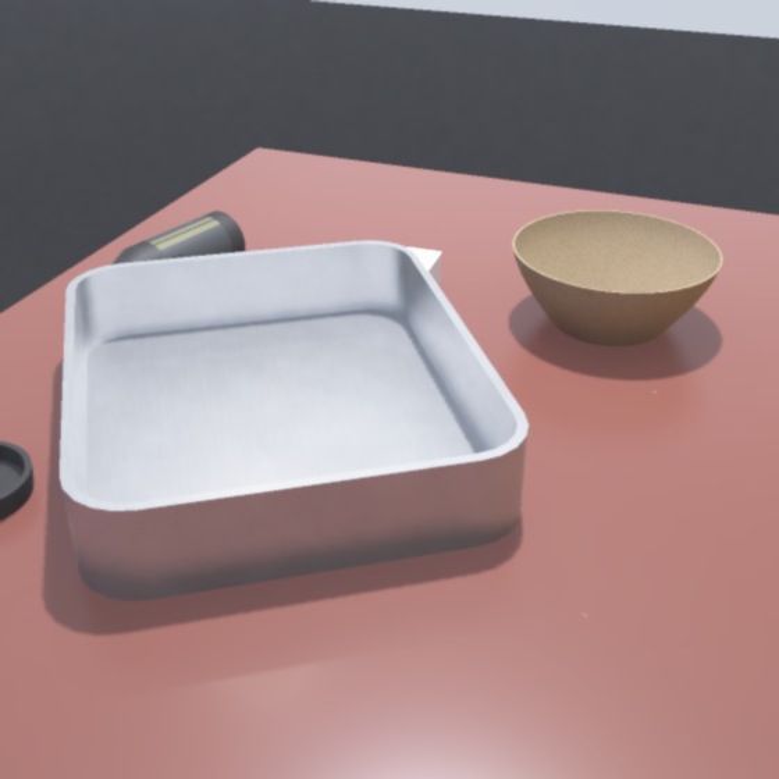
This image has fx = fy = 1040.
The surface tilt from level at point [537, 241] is 66 degrees.
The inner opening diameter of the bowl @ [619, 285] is 14.9 centimetres.
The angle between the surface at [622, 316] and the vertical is 28 degrees.
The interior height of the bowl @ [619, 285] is 5.7 centimetres.
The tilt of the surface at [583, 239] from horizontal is 62 degrees.
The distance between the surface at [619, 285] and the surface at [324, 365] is 25.8 centimetres.
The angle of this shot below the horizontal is 31 degrees.
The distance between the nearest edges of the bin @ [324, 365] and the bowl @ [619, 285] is 6.8 centimetres.
